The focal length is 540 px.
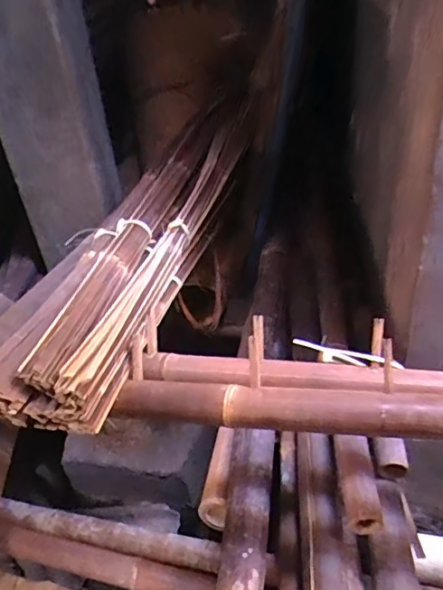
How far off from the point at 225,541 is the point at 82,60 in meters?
1.05

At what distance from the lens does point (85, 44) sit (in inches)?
47.79

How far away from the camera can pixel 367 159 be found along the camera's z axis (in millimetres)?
1332

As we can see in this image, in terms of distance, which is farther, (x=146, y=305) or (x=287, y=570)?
(x=287, y=570)

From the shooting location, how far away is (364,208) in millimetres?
1406

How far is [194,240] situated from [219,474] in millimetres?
529

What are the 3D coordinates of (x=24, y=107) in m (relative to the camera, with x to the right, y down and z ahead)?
(-0.441, -0.418, 1.245)

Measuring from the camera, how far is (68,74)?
1194mm

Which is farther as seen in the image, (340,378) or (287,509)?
(287,509)

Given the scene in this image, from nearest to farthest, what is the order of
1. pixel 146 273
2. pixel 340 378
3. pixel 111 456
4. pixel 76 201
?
pixel 340 378 → pixel 146 273 → pixel 76 201 → pixel 111 456

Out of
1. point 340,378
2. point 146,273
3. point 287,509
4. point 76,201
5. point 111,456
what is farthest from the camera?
point 111,456

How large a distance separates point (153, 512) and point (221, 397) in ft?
4.07

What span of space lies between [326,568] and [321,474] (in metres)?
0.17

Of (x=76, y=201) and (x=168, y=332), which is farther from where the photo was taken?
(x=168, y=332)

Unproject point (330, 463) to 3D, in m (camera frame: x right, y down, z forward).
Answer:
(0.211, 0.327, 1.037)

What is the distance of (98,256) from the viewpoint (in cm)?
98.5

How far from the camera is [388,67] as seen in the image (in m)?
1.07

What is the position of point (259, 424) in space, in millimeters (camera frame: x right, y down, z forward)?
(55, 184, 764)

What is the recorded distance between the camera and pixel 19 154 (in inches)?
51.72

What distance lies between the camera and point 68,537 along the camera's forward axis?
4.044 ft

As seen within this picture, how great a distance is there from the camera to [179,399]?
0.79 metres

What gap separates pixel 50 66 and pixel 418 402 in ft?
3.27

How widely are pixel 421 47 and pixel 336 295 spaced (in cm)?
66.3
